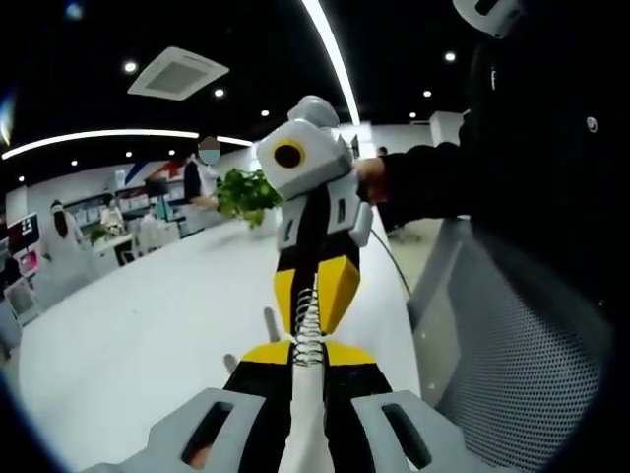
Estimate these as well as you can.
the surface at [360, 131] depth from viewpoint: 4.579m.
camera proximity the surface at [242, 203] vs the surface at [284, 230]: The surface at [284, 230].
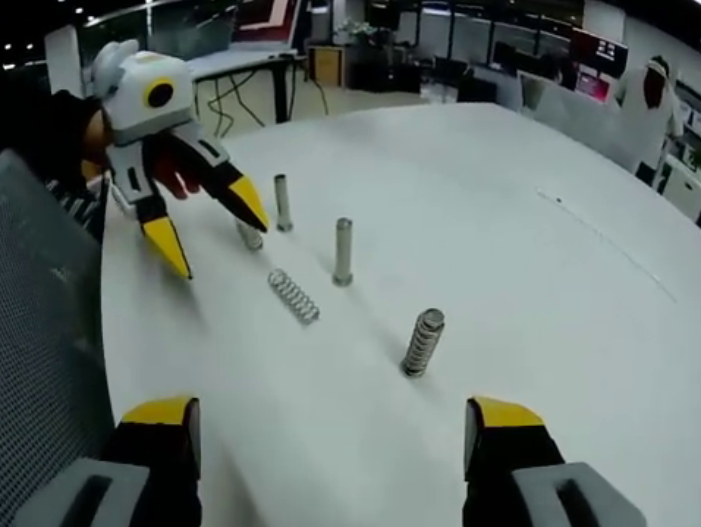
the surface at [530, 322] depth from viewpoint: 0.232m.
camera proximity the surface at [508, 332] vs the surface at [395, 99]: The surface at [508, 332].
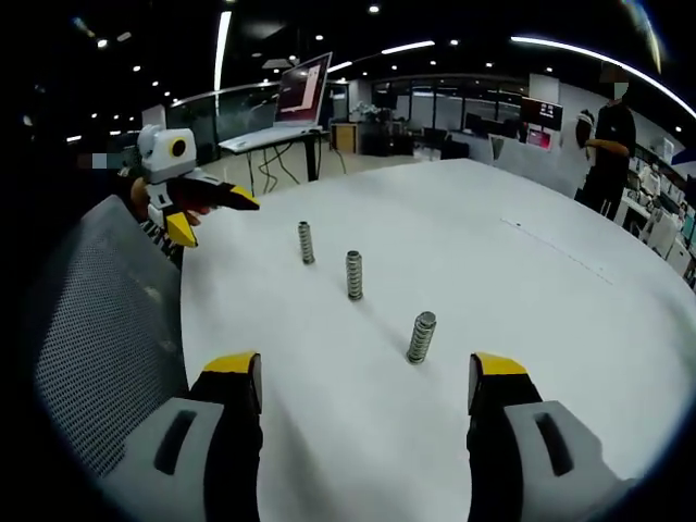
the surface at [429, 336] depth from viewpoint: 0.160m.
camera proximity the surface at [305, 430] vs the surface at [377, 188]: The surface at [305, 430].
